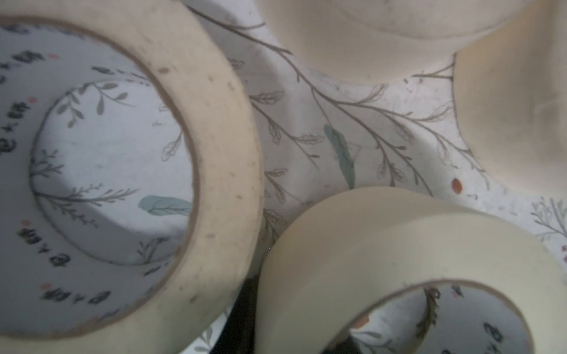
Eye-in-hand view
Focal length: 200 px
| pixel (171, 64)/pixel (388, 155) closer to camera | pixel (171, 64) |
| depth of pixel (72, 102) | 82 millimeters |
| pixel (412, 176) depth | 102 millimeters |
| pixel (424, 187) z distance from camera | 103 millimeters |
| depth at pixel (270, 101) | 91 millimeters |
